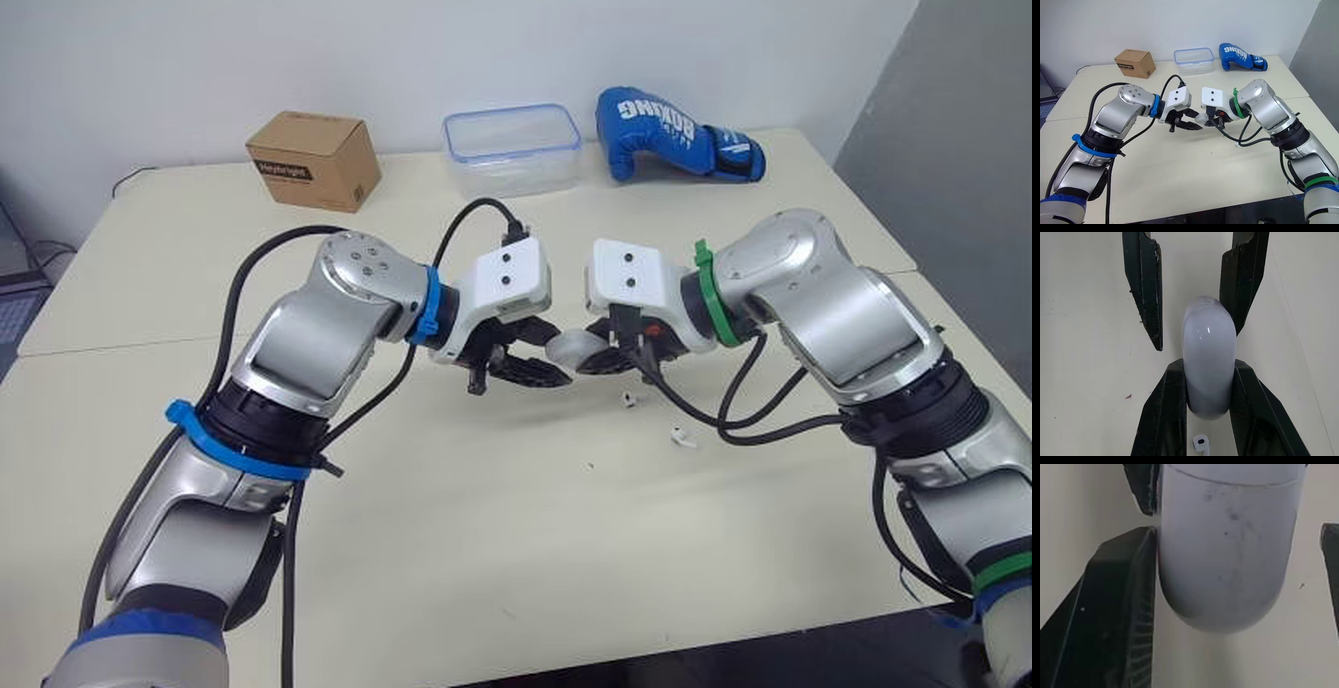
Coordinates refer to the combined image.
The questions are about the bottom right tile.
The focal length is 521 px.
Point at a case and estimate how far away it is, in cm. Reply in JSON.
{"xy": [1227, 500], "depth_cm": 7.5}
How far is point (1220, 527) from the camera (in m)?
0.076
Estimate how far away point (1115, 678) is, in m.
0.061
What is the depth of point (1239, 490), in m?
0.075
